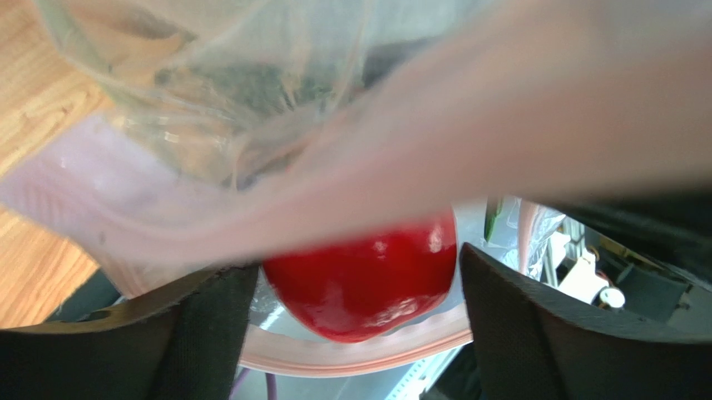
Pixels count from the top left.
Is the red fruit near (x=364, y=279) less than 2 inches from where the fingers end? True or false? Answer: True.
